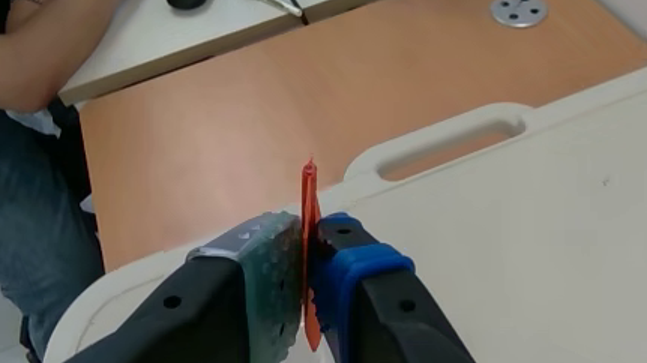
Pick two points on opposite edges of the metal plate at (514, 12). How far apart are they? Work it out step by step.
True span ~ 7.5 cm
Opposite edges: (491, 8), (546, 12)
Span in pixels = sqrt((546 - 491)**2 + (12 - 8)**2) = 55 px
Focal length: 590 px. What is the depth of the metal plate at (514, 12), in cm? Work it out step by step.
Depth = focal length * true span / span in pixels = 590 * 7.5 / 55 = 80.5 cm
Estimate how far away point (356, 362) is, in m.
0.107
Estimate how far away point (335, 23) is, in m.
0.829
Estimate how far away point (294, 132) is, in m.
0.716
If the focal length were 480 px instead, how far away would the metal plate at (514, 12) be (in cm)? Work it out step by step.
Depth = focal length * true span / span in pixels = 480 * 7.5 / 55 = 65.5 cm
